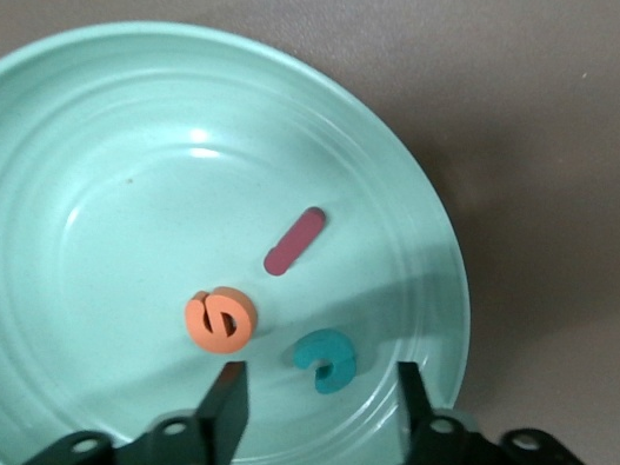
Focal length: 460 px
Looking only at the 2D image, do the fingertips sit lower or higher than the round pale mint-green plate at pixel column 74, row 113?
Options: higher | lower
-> lower
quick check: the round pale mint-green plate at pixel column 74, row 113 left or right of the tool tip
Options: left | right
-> left
